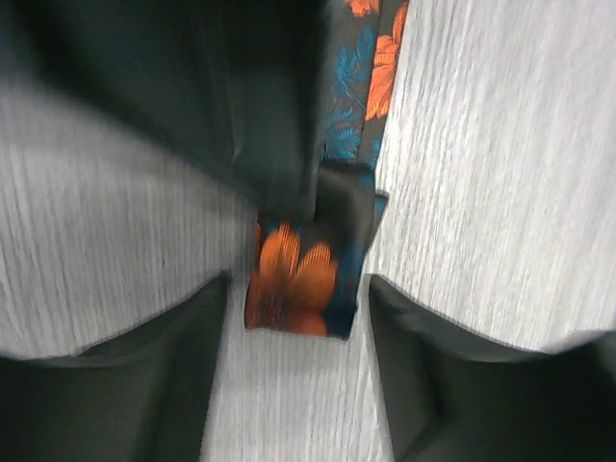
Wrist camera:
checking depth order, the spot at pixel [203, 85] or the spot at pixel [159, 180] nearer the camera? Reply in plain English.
Of the spot at pixel [203, 85] and the spot at pixel [159, 180], nearest the camera position is the spot at pixel [203, 85].
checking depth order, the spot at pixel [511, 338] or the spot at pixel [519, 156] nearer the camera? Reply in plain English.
Of the spot at pixel [511, 338] and the spot at pixel [519, 156], nearest the camera position is the spot at pixel [519, 156].
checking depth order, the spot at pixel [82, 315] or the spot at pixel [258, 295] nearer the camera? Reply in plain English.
Of the spot at pixel [82, 315] and the spot at pixel [258, 295], nearest the camera position is the spot at pixel [258, 295].
